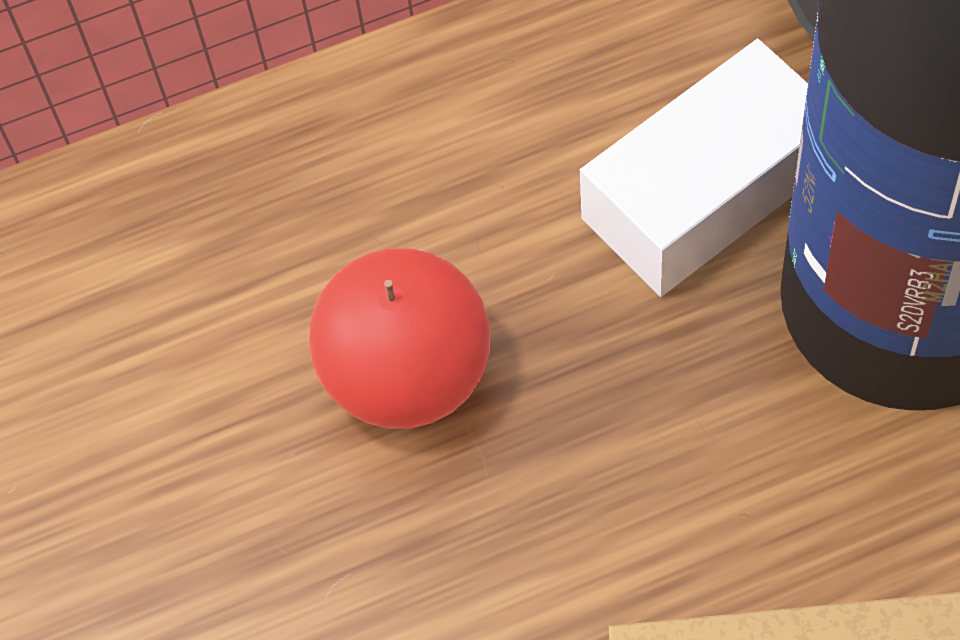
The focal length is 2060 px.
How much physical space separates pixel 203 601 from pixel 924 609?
230 mm

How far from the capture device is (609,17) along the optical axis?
2.527ft

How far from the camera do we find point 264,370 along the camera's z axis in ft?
2.331

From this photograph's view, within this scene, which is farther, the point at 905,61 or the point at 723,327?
the point at 723,327

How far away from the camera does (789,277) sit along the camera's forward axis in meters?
0.683

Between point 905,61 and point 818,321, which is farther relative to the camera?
point 818,321

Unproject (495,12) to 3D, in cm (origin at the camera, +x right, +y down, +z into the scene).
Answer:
(0.6, -11.5, 77.4)

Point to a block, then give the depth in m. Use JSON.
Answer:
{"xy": [699, 169], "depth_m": 0.697}

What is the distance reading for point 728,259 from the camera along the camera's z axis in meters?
0.719

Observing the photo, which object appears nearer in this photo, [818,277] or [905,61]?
[905,61]

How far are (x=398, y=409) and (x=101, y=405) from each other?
0.113 meters

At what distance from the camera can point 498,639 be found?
660 millimetres

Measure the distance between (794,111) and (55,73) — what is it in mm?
606

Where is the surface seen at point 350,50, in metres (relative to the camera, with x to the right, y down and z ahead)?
(-0.048, -0.101, 0.771)

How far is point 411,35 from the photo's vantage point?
772 mm

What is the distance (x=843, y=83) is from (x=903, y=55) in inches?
1.43

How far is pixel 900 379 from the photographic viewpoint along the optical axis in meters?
0.670

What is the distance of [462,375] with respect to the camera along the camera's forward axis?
2.179 ft
